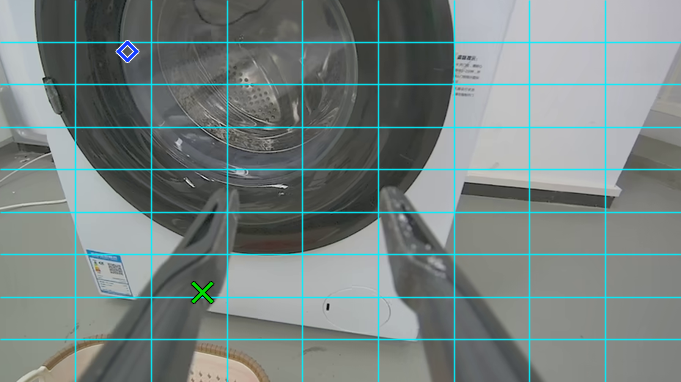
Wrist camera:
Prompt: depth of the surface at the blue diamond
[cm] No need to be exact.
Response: Approx. 43 centimetres

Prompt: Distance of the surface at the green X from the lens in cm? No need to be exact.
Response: Approx. 9 centimetres

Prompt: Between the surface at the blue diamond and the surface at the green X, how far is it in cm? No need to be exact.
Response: Approx. 46 centimetres

